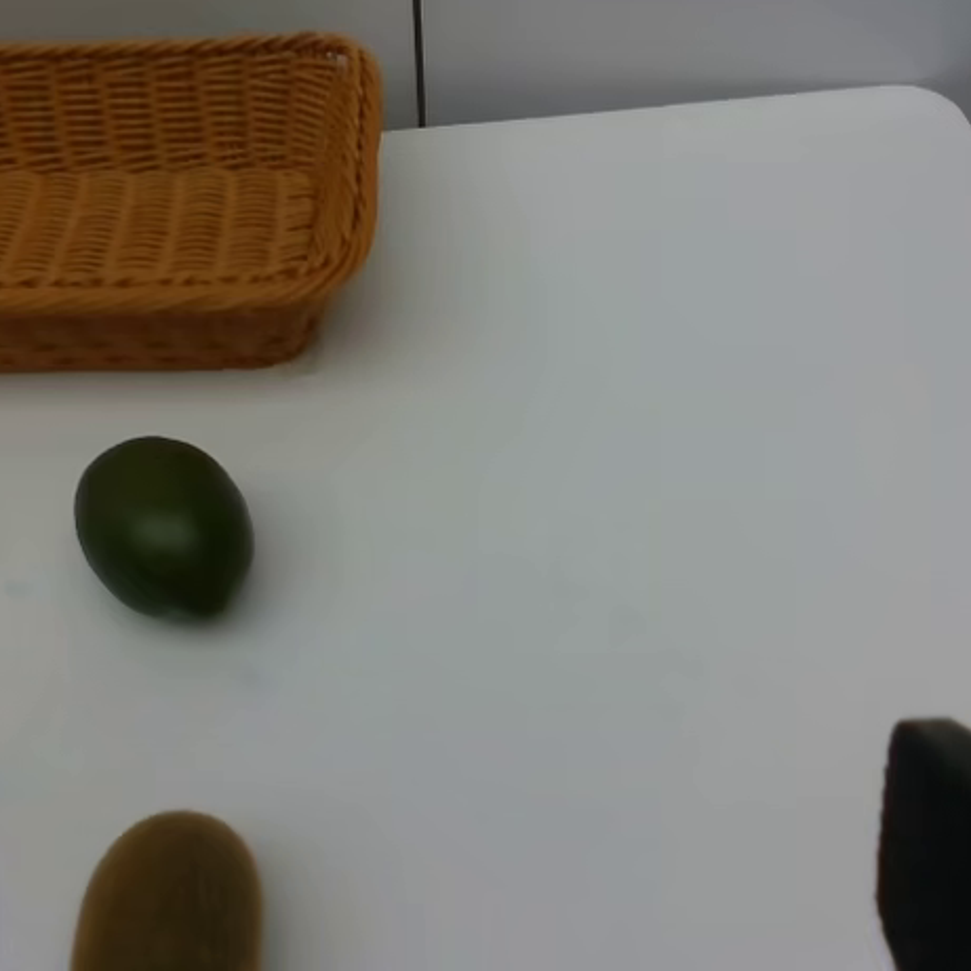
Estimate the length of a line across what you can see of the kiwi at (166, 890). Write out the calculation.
Real size ≈ 4.9 cm
Opposite edges: (87, 890), (262, 890)
Size in the image = 262 - 87 = 175 px
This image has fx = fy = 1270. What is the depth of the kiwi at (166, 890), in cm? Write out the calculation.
Distance from the camera = focal length * real size / size in the image = 1270 * 4.9 / 175 = 35.6 cm
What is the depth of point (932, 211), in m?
0.614
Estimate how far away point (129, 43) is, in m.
0.638
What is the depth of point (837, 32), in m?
0.688
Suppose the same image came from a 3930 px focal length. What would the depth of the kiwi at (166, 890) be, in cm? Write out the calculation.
Distance from the camera = focal length * real size / size in the image = 3930 * 4.9 / 175 = 110.0 cm
